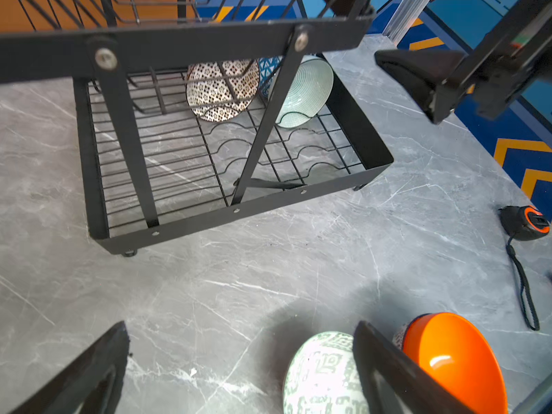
The distance separating the maze bowl @ (321, 373) from the fingertips is 249 mm.
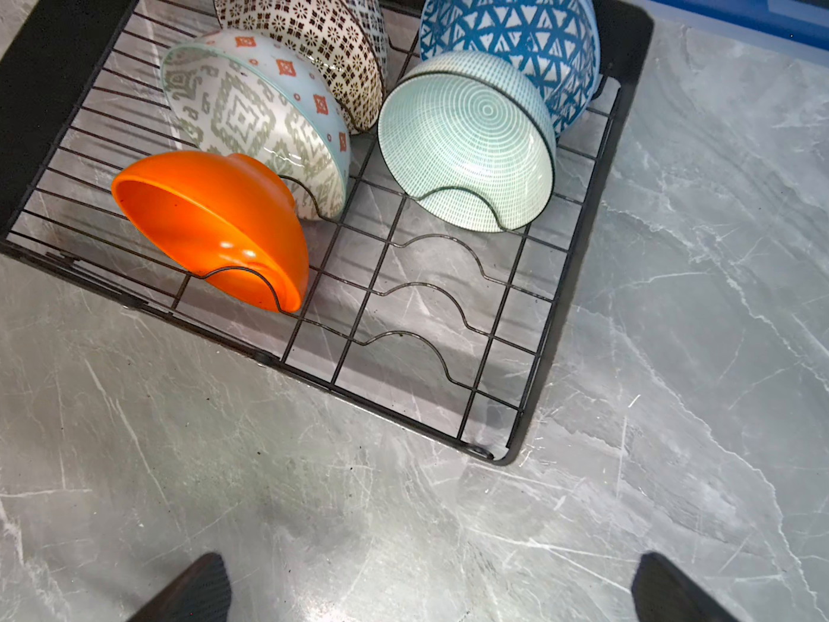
The distance separating the maze-patterned bowl @ (251, 118) from the fingertips is 308 mm.
